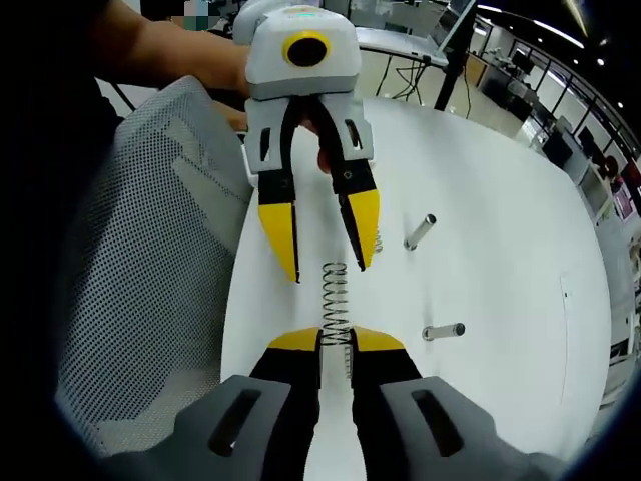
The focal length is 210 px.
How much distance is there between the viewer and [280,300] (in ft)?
0.663

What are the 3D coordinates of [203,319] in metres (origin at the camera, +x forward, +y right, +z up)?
(0.196, -0.140, -0.092)

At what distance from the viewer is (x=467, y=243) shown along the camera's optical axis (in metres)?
0.242

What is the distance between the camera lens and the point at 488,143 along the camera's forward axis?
0.384 metres

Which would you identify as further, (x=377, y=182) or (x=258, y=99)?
(x=377, y=182)

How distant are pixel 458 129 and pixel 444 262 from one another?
0.372 metres

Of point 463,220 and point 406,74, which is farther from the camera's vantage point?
point 406,74

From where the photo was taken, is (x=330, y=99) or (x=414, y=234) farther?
(x=414, y=234)

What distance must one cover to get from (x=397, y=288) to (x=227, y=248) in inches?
8.39

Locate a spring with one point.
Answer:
[336,295]

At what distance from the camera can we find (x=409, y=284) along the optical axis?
214 mm

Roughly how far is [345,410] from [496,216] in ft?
1.148

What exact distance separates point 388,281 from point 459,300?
0.306 ft

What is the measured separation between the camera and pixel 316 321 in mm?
194

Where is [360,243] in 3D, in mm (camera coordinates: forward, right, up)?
(126, 19, -3)

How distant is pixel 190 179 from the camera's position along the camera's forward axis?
0.629 ft

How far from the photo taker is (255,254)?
0.226 meters

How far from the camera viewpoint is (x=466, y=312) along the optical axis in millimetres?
198
